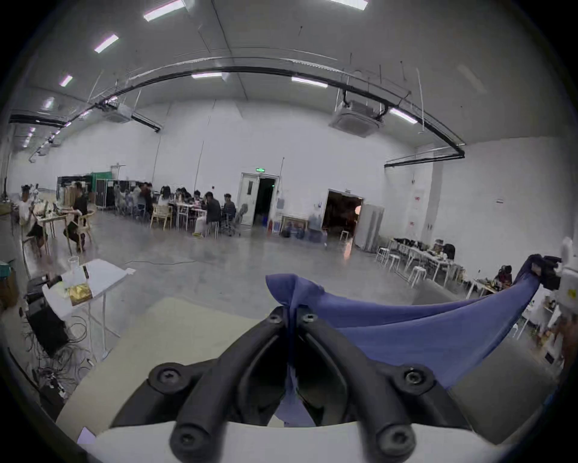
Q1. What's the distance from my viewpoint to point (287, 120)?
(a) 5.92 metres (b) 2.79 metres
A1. (a) 5.92 metres

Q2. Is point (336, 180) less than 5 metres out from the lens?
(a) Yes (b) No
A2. (b) No

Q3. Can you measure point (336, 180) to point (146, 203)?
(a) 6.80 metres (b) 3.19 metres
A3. (a) 6.80 metres

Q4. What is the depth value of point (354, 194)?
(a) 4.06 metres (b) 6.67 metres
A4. (b) 6.67 metres

